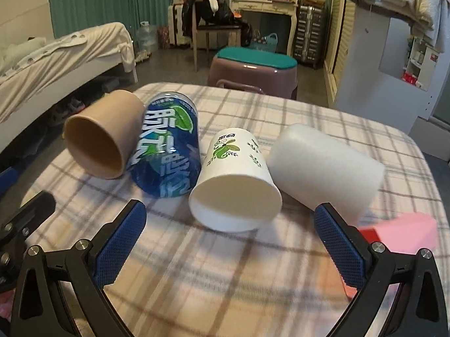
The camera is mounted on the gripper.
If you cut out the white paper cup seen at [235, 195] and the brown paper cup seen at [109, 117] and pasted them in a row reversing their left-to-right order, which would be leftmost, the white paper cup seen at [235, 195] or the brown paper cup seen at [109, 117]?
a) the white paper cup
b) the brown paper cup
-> a)
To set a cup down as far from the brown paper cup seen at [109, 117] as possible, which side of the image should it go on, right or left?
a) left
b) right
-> b)
